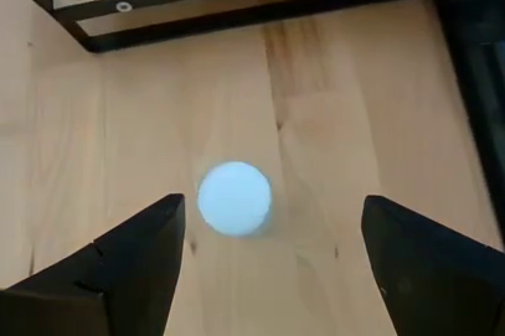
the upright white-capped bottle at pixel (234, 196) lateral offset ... left 1.1 cm
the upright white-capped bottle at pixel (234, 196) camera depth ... 14.4 cm
